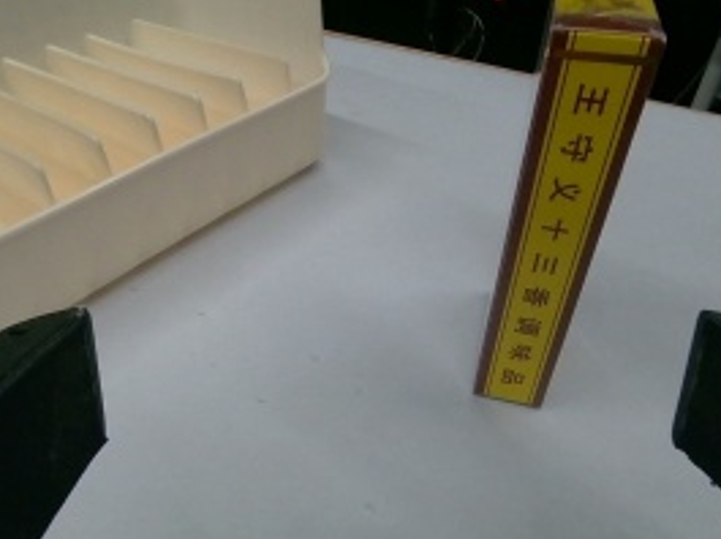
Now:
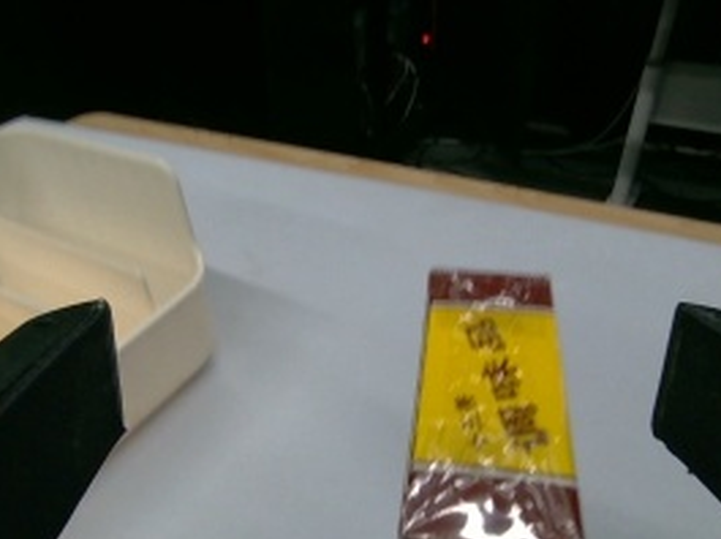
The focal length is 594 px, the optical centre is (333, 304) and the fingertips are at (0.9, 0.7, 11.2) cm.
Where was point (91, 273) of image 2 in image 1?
[232, 60]
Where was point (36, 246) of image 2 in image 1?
[181, 40]
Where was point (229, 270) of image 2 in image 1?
[331, 109]
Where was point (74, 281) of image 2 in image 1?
[214, 67]
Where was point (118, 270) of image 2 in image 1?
[261, 55]
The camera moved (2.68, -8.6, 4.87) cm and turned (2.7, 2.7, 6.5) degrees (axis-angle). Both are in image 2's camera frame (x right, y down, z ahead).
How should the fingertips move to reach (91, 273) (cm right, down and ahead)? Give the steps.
In image 1: (232, 60)
Lens distortion: small
With the camera's turn undone = (232, 60) rotated by (-2.7, -2.7, -6.5) degrees = (180, 104)
Shift in y = 104 - 273 = -169 px
Pixels from centre = 104 - 304 = -200 px
Depth = (focal length * move down - pixels from centre * move ahead) / shift = (594 * (-8.6) - (-200) * 4.87) / (-169) = (-5108.4 - (-974)) / (-169) = -4134.4 / (-169) = 24.5 cm
Right of the camera = (x - centre x) * depth / focal length = (91 - 333) * 24.5 / 594 = -10.0 cm
Down from the camera = (y - centre y) * depth / focal length = (273 - 304) * 24.5 / 594 = -1.3 cm
Offset = (right, down, depth) - fingertips = (-10.0, -1.3, 24.5) - (0.9, 0.7, 11.2) = (-10.9, -2.0, 13.3) cm
If I closed now, would that point be between the fingertips? no
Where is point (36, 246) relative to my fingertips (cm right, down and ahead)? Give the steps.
In image 1: (181, 40)
Lens distortion: small
With the camera's turn undone = (181, 40) rotated by (-2.7, -2.7, -6.5) degrees = (127, 90)
Shift in y = 90 - 246 = -156 px
Pixels from centre = 90 - 304 = -214 px
Depth = (focal length * move down - pixels from centre * move ahead) / shift = (594 * (-8.6) - (-214) * 4.87) / (-156) = (-5108.4 - (-1042.18)) / (-156) = -4066.22 / (-156) = 26.1 cm
Right of the camera = (x - centre x) * depth / focal length = (36 - 333) * 26.1 / 594 = -13.1 cm
Down from the camera = (y - centre y) * depth / focal length = (246 - 304) * 26.1 / 594 = -2.5 cm
Offset = (right, down, depth) - fingertips = (-13.1, -2.5, 26.1) - (0.9, 0.7, 11.2) = (-14.0, -3.2, 14.9) cm
If I closed now, would that point be between the fingertips? no
